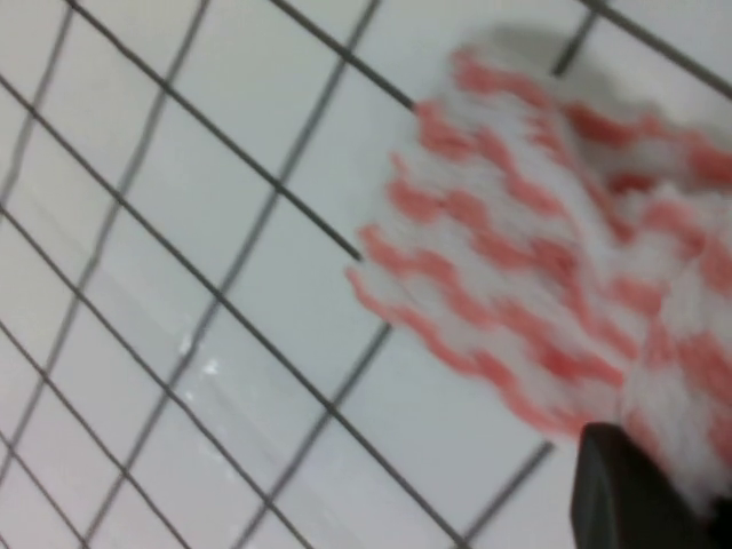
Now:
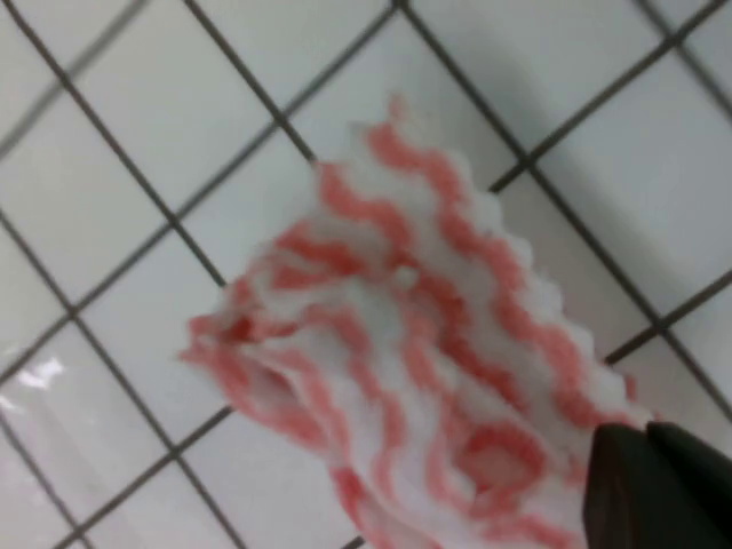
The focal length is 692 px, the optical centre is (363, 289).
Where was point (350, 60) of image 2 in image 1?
out of view
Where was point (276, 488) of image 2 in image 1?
[433, 428]
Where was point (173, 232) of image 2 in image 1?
[281, 199]
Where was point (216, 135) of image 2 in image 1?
[296, 93]
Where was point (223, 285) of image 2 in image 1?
[337, 237]
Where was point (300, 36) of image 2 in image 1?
out of view
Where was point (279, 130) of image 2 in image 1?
[351, 69]
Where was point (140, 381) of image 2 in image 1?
[286, 348]
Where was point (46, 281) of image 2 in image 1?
[191, 275]
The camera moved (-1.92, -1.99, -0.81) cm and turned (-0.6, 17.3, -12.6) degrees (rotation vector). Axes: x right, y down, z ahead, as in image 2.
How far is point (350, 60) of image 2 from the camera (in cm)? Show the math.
Same point in image 1: out of view, so can't triangulate
Depth by eye ≈ 15.4 cm
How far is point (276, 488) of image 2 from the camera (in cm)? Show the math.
Same point in image 1: (433, 428)
Lens distortion: small
Corrected for the turn = (433, 428) rotated by (0.6, -17.3, 12.6) degrees = (191, 412)
Shift in x = 191 - 276 = -85 px
Pixels from centre = 191 - 363 = -172 px
Depth = (focal length × move right - pixels from centre × move ahead) / shift = (692 × (-1.92) - (-172) × (-0.81)) / (-85) = (-1328.64 - 139.32) / (-85) = -1467.96 / (-85) = 17.3 cm
